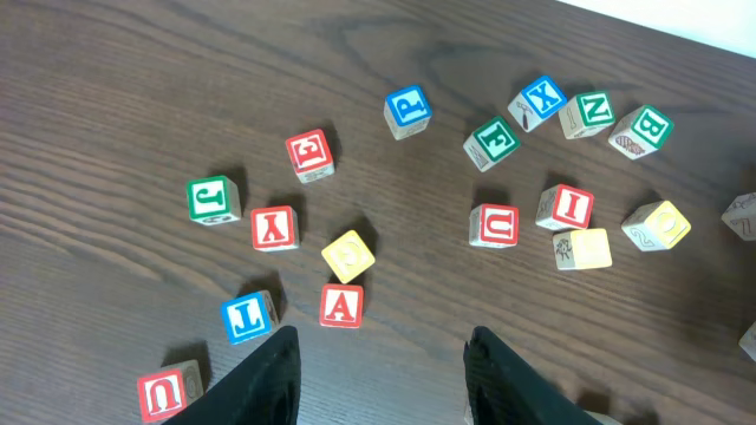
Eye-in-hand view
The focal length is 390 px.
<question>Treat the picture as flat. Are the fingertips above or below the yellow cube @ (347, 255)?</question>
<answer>Below</answer>
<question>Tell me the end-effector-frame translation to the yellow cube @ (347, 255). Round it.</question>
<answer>Left: 2 centimeters, down: 8 centimeters, forward: 17 centimeters</answer>
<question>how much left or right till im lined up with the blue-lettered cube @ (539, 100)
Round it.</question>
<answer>Right: 13 centimeters</answer>
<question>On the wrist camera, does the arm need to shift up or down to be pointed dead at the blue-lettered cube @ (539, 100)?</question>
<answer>Up</answer>
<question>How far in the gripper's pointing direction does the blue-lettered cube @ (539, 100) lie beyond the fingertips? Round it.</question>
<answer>Roughly 25 centimeters</answer>
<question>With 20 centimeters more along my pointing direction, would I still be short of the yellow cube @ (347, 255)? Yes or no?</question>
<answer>No</answer>
